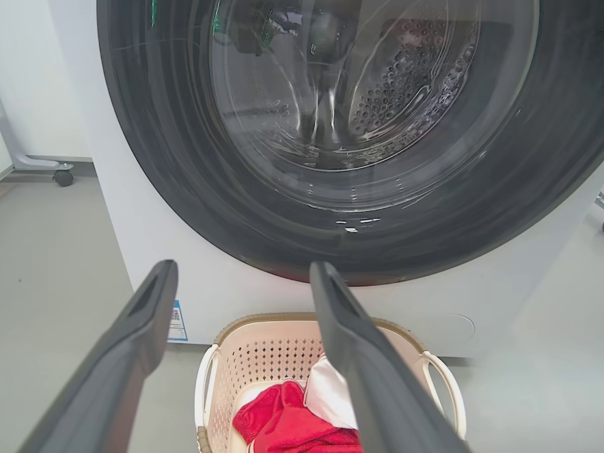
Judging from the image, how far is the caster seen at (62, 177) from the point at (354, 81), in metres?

Estimated: 1.048 metres.

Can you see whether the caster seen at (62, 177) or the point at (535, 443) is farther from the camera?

The caster seen at (62, 177) is further.

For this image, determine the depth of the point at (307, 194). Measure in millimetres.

The camera is 412 millimetres from the point at (307, 194).

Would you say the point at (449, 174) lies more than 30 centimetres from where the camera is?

Yes.

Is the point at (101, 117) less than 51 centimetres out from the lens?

Yes.

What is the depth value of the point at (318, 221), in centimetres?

Roughly 39.1 centimetres from the viewpoint.

